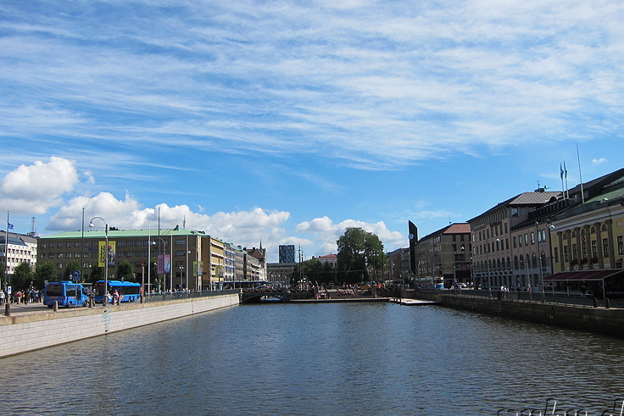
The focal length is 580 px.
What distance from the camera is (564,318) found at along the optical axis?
1953 inches

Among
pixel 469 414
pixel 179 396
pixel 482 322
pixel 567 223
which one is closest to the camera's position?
pixel 469 414

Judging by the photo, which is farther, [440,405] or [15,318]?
[15,318]

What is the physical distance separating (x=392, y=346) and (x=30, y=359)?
23.1 m

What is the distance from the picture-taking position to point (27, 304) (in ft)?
242

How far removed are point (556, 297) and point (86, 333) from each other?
41843mm

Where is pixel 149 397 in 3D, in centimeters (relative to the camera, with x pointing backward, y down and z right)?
(-2366, 776, -663)

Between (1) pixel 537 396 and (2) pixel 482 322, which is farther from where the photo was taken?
(2) pixel 482 322

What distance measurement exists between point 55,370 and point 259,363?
10.8 metres

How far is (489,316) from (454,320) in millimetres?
7428

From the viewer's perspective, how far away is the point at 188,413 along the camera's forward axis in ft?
68.2

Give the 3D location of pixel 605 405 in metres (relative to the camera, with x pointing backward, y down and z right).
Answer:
(-20.86, 7.09, 10.54)

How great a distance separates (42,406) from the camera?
72.1ft

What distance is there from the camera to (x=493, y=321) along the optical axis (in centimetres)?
6077

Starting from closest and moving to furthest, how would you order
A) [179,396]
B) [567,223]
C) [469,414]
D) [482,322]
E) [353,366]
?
1. [469,414]
2. [179,396]
3. [353,366]
4. [482,322]
5. [567,223]

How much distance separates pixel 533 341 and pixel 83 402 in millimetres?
30751

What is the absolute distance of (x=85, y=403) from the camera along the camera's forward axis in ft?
74.0

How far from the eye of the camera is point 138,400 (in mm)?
23204

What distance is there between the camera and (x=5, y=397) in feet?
76.0

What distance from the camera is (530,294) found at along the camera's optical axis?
61.5 metres

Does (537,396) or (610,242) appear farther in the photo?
(610,242)

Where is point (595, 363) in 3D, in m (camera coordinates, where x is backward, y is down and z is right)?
(-29.60, 7.95, 14.44)

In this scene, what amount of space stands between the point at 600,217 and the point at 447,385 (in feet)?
172
